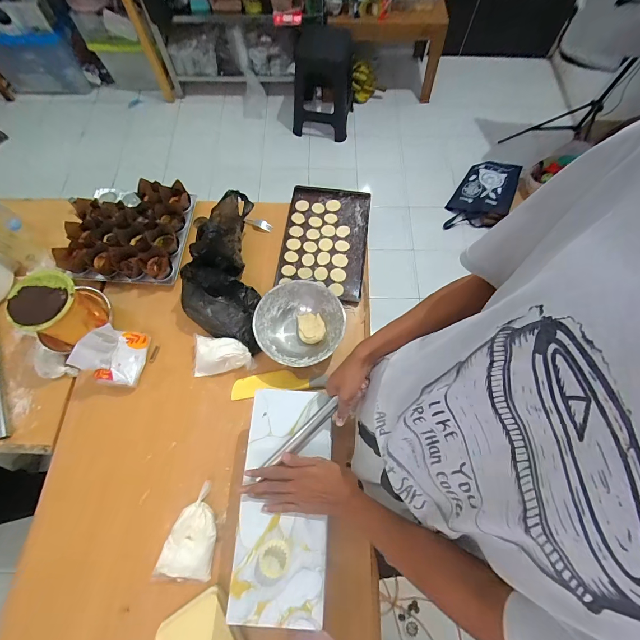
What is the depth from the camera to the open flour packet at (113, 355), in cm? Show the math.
Opposite edges: (74, 346), (144, 367)
True span across the line of sight ≈ 17.1 cm
Span in the image = √((144 − 74)² + (367 − 346)²) = 73 px
Focal length ≈ 320 px
Distance = focal length × true span / span in the image = 320 × 17.1 / 73 = 75.0 cm
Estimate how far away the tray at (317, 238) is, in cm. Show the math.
Opposite edges: (361, 191), (344, 304)
True span across the line of sight ≈ 33.4 cm
Span in the image = √((361 − 344)² + (304 − 191)²) = 114 px
Distance = focal length × true span / span in the image = 320 × 33.4 / 114 = 93.8 cm
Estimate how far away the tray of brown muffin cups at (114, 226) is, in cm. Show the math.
Opposite edges: (52, 250), (182, 250)
True span across the line of sight ≈ 36.2 cm
Span in the image = 182 − 52 = 130 px
Distance = focal length × true span / span in the image = 320 × 36.2 / 130 = 89.1 cm
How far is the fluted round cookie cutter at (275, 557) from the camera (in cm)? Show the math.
Opposite edges: (273, 539), (273, 579)
True span across the line of sight ≈ 6.7 cm
Span in the image = 579 − 539 = 40 px
Distance = focal length × true span / span in the image = 320 × 6.7 / 40 = 53.6 cm
